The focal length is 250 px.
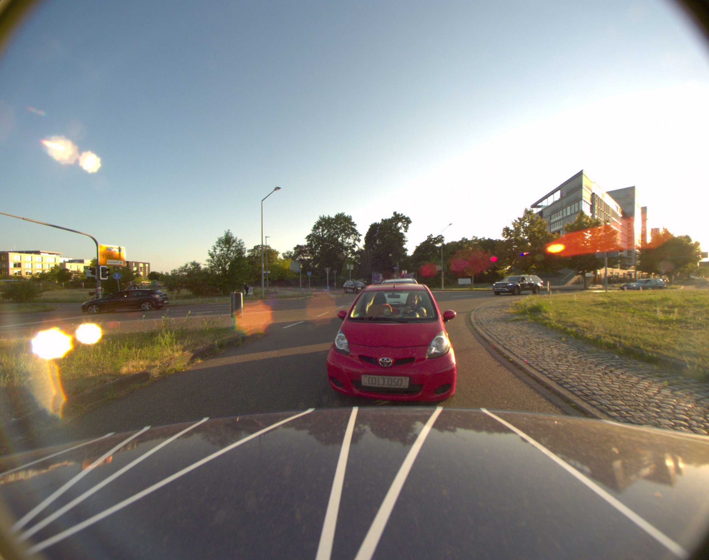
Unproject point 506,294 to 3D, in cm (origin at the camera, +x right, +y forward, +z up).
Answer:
(1400, 2314, -108)

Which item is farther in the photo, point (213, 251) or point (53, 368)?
point (213, 251)

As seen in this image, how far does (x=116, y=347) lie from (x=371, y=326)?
5902 mm

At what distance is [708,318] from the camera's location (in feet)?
23.9

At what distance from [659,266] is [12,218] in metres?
79.2

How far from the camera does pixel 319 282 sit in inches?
2491

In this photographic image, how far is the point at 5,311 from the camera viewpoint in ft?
55.3

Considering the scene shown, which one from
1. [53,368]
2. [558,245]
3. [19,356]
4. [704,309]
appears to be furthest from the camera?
[558,245]

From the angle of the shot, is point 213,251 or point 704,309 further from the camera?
point 213,251

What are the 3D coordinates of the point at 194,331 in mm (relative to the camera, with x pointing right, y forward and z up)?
(-4391, 6781, -1325)

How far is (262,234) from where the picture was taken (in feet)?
78.6

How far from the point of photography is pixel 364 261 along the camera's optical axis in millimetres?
51865

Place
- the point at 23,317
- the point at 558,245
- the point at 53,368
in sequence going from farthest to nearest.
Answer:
the point at 558,245 > the point at 23,317 > the point at 53,368

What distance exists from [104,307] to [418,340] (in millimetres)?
20112

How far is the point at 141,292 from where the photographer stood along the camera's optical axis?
15.9 metres

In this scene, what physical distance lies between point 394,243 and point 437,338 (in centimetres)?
4615

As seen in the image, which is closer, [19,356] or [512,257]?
[19,356]

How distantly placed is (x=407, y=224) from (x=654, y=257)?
51.0 m

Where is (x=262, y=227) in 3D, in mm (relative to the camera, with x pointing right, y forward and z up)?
(-8969, 23988, 5330)

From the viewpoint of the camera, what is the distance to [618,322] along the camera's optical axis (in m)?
7.22

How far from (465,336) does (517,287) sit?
61.4ft

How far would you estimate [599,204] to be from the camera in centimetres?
7266

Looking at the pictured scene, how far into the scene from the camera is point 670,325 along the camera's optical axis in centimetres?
646
